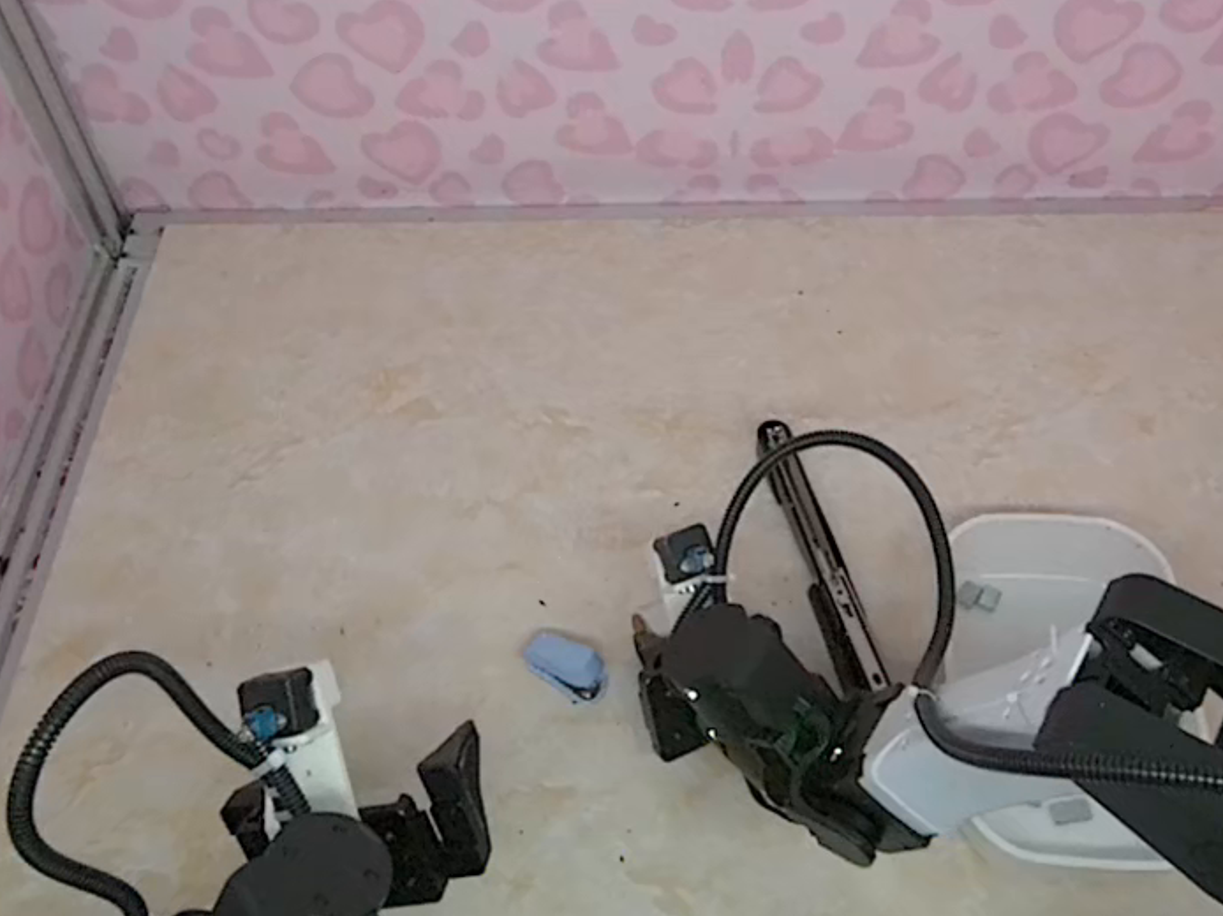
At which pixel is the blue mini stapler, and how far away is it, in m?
(577, 670), 0.915 m
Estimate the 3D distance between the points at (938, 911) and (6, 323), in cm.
86.6
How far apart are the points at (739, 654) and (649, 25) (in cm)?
58.8
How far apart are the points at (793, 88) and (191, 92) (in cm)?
53.2
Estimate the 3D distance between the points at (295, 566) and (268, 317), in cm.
26.3
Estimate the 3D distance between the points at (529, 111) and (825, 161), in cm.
27.8
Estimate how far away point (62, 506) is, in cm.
105.6
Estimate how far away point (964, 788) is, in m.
0.65
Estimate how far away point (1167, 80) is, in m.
1.16
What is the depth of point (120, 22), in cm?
110.2
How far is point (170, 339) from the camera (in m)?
1.16
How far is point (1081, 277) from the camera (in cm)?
119.0
